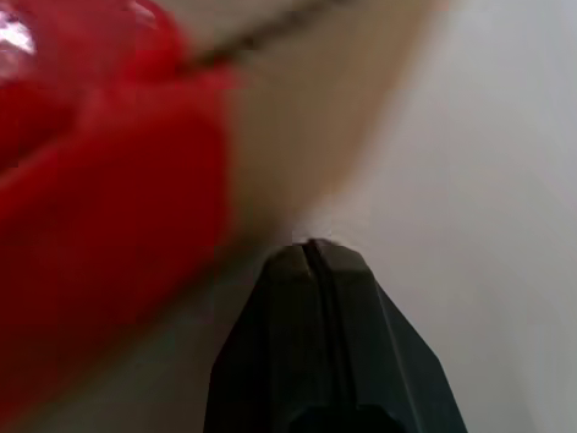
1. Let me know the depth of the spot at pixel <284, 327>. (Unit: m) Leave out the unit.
0.064
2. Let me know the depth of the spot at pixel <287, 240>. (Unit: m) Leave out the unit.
0.087
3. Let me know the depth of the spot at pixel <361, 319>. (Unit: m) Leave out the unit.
0.066
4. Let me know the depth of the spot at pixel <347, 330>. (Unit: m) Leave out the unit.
0.064
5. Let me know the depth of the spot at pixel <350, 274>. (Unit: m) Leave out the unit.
0.072
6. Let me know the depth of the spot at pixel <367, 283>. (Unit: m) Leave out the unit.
0.072
